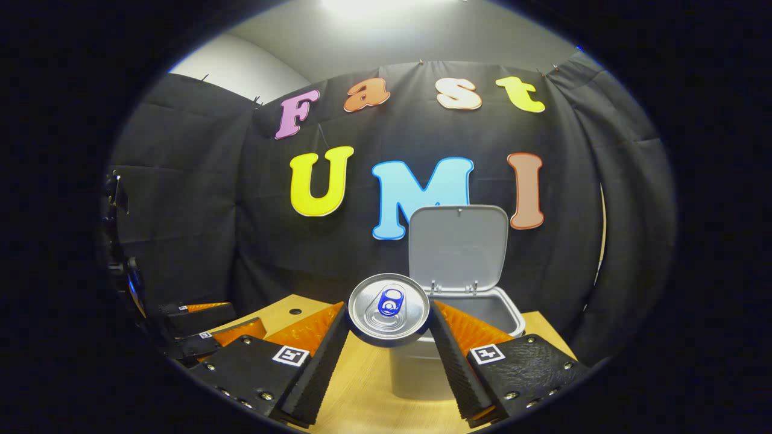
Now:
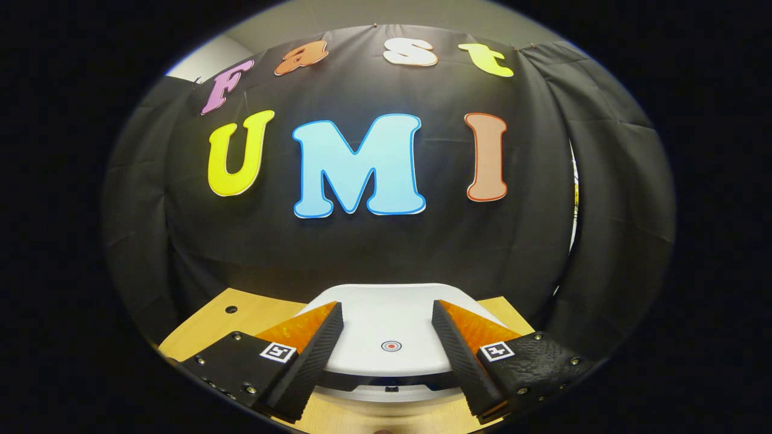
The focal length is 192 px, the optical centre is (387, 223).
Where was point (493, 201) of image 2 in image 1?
[532, 228]
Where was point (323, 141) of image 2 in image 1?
[398, 179]
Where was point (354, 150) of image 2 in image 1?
[423, 188]
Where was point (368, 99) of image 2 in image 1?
[430, 142]
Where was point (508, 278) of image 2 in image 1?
[544, 295]
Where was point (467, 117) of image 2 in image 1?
[509, 157]
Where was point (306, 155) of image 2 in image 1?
[385, 189]
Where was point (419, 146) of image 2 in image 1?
[473, 185]
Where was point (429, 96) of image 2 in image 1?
[478, 139]
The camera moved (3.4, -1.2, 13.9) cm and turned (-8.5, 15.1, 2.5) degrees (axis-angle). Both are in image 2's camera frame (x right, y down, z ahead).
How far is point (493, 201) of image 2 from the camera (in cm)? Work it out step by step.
Same point in image 1: (532, 228)
Lens distortion: too large to triangulate
Estimated depth ≈ 51.3 cm
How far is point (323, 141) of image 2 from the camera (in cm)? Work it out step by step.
Same point in image 1: (398, 179)
Lens distortion: too large to triangulate
Estimated depth ≈ 43.6 cm
